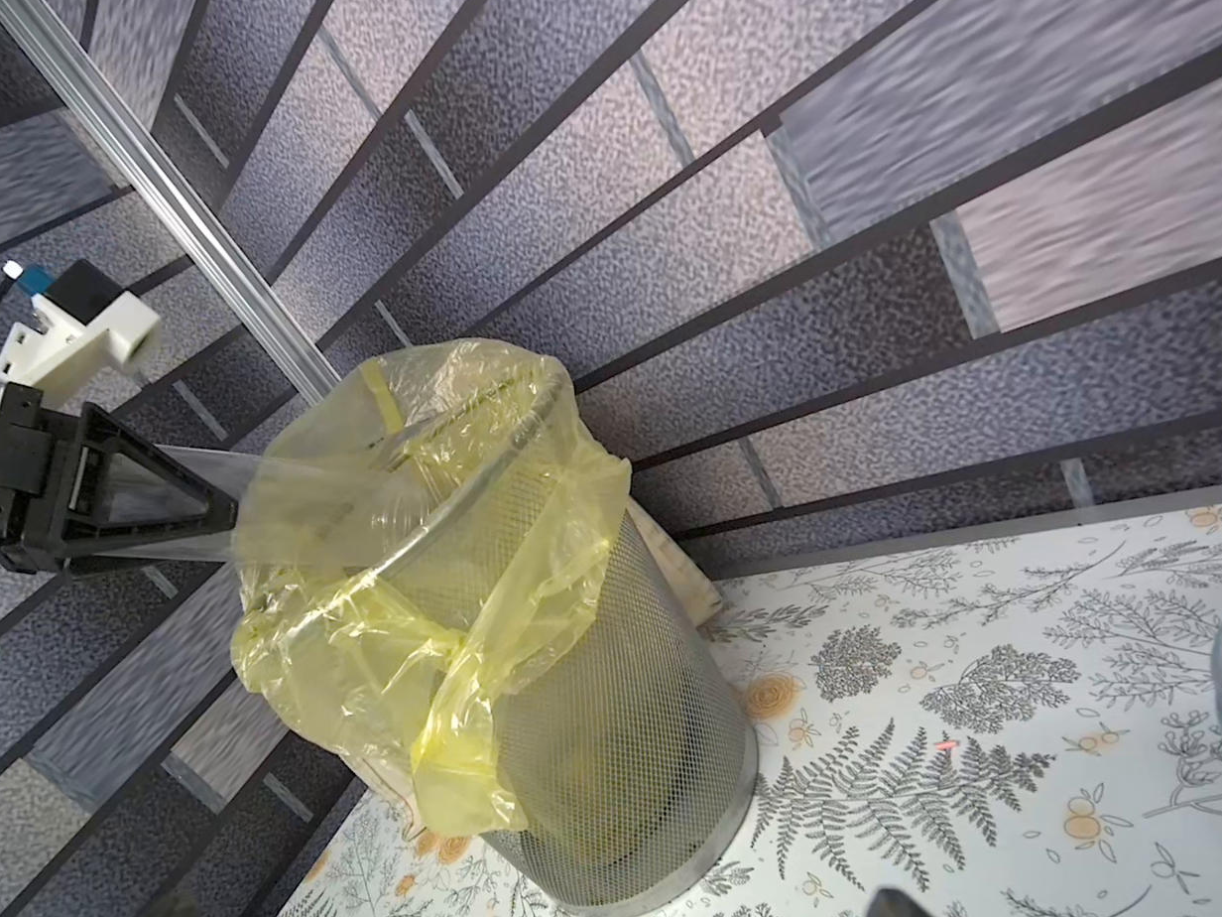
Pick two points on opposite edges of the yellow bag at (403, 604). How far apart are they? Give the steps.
Physical size ≈ 27.9 cm
Edges: (354, 757), (488, 341)
Size in the image = √((488 - 354)² + (757 - 341)²) = 437 px
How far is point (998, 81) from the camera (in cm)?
35.3
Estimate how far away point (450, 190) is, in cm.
56.7
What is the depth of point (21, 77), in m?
0.66
